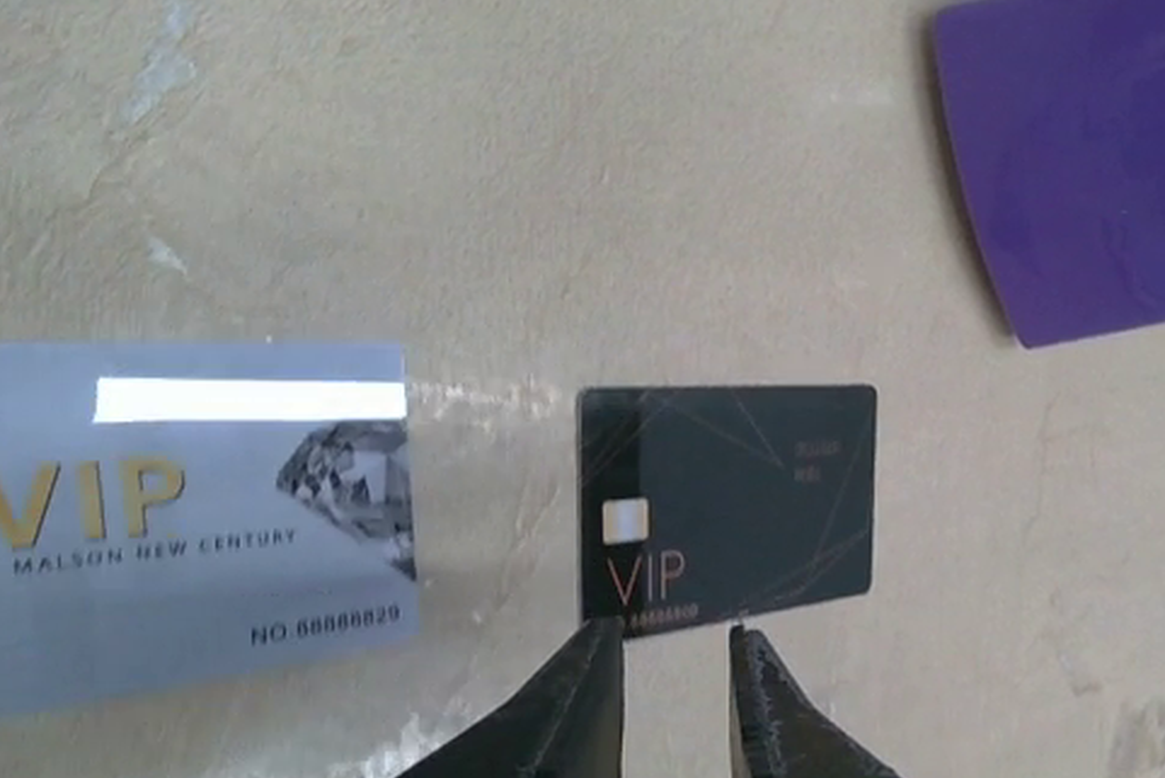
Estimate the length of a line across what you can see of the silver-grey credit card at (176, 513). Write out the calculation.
True span ≈ 5.3 cm
Edge pixels: (176, 345), (176, 682)
Apparent span = 682 − 345 = 337 px
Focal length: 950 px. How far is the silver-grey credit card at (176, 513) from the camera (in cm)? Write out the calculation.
Depth = focal length × true span / apparent span = 950 × 5.3 / 337 = 14.9 cm
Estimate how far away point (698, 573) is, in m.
0.21
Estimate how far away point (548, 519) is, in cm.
18.7
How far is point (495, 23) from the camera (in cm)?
17.0
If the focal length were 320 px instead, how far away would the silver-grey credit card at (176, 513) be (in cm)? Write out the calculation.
Depth = focal length × true span / apparent span = 320 × 5.3 / 337 = 5.0 cm
